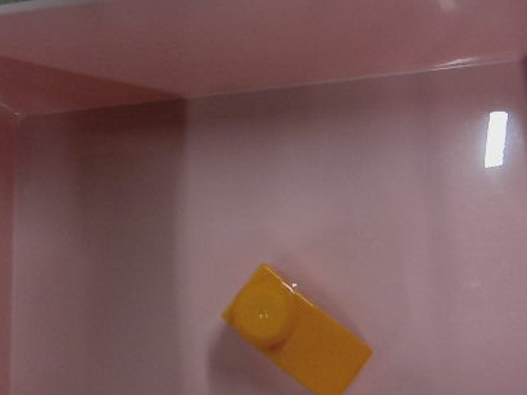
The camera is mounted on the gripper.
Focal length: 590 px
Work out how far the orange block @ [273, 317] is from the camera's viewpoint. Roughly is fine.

25 cm

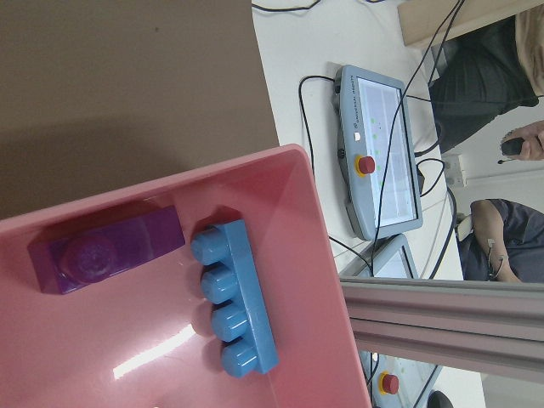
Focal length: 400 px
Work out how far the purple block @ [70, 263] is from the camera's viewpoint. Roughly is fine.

21 cm

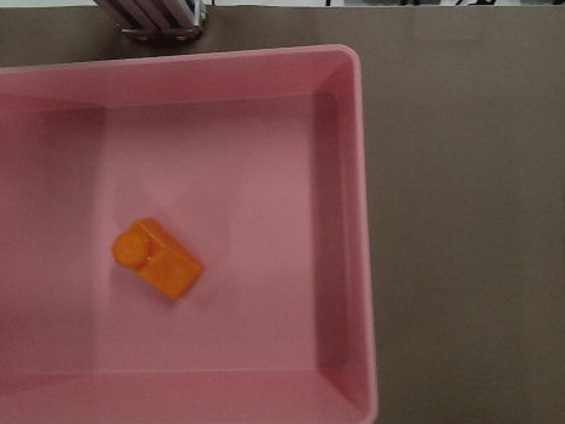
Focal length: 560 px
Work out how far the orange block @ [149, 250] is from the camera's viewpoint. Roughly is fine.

42 cm

